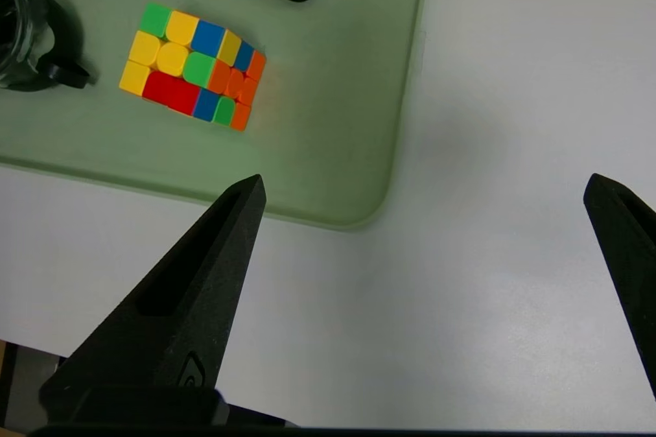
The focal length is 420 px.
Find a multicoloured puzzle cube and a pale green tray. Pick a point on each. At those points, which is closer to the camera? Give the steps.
Multicoloured puzzle cube: at (192, 68), depth: about 24.3 cm
Pale green tray: at (91, 133), depth: about 31.8 cm
Compare the depths: 24.3 < 31.8
Closer: multicoloured puzzle cube
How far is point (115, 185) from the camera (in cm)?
31.4
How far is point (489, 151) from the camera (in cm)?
27.2
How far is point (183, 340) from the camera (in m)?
0.07
